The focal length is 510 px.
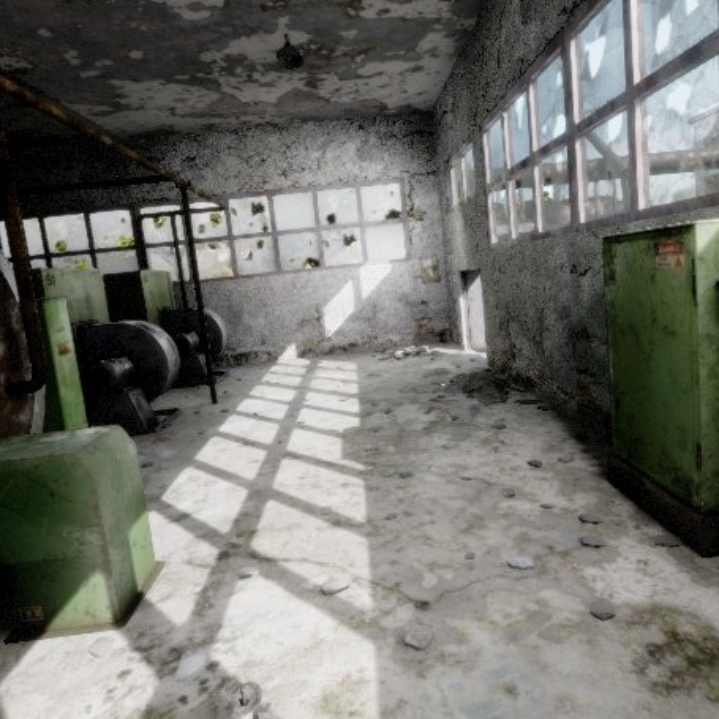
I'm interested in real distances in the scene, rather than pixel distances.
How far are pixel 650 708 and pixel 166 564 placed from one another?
12.3 feet

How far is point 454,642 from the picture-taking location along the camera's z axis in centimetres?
328

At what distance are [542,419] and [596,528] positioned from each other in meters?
3.11

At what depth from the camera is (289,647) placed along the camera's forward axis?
3427 millimetres

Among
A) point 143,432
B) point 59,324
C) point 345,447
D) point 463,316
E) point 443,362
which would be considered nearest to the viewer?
point 59,324

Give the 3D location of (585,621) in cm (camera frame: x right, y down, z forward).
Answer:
(146, 168, 330)

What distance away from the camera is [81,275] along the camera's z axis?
378 inches

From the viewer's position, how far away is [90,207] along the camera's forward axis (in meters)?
14.9

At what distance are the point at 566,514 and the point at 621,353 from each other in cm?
157

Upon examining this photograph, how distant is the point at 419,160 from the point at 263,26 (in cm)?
691

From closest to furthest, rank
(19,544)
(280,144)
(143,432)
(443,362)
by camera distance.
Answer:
(19,544) < (143,432) < (443,362) < (280,144)

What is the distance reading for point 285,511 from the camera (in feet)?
17.7

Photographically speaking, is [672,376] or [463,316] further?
[463,316]

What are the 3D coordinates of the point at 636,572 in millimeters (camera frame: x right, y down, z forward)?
(2028, 1552, 3716)

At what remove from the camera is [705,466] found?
3704 mm

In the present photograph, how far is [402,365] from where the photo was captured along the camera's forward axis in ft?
40.9

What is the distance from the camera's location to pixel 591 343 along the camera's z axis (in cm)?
620

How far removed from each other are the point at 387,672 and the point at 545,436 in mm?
4287

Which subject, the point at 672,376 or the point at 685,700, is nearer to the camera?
the point at 685,700

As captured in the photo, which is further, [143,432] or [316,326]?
[316,326]

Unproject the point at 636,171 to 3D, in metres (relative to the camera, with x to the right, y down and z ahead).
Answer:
(2.76, -1.88, 4.86)

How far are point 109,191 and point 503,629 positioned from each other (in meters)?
15.6

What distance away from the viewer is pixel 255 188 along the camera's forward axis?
14812 mm
